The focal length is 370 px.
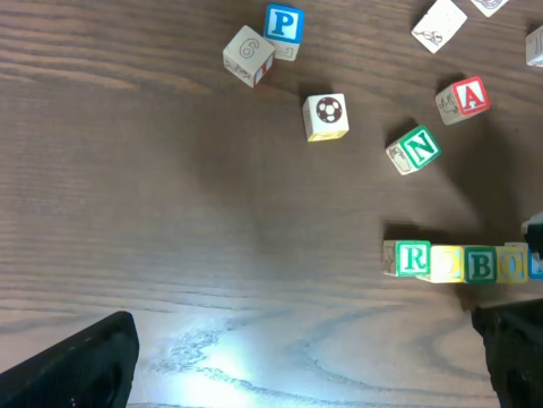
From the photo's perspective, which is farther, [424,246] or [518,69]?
[518,69]

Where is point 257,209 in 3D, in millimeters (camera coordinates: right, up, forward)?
(-11, -4, 313)

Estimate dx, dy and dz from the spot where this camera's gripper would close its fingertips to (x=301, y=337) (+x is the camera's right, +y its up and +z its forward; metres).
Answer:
(0.017, -0.078, 0.213)

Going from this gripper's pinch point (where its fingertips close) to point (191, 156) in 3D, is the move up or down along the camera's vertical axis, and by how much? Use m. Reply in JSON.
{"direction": "up", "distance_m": 0.073}

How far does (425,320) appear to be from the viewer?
1.035 feet

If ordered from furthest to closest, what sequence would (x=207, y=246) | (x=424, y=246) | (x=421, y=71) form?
(x=421, y=71) → (x=207, y=246) → (x=424, y=246)

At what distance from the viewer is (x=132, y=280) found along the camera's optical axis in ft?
0.99

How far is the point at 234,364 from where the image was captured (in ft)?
0.99

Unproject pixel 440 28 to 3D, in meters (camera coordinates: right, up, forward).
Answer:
(0.149, 0.154, 0.309)

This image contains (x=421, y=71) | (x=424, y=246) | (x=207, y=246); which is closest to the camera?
(x=424, y=246)

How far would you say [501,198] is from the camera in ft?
1.08

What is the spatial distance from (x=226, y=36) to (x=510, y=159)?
287mm

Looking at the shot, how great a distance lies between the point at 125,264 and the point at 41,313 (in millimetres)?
70

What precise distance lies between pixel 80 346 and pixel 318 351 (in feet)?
0.85

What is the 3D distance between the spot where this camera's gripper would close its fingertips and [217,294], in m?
0.22

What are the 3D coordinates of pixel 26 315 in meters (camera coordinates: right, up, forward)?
(-0.186, -0.085, 0.297)

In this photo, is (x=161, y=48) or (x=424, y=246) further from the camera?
(x=161, y=48)

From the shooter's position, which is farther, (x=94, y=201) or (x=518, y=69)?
(x=518, y=69)

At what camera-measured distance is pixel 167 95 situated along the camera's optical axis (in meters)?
0.32

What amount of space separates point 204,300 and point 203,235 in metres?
0.05

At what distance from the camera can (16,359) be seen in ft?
0.97

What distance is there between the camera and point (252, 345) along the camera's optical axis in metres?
0.30

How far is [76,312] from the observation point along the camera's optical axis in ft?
0.98

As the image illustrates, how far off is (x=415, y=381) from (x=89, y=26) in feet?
1.34

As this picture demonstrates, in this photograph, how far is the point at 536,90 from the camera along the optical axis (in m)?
0.34

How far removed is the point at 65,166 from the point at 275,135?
0.17 metres

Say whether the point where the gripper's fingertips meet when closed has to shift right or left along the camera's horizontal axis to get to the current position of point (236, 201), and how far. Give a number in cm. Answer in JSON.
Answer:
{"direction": "left", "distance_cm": 3.7}
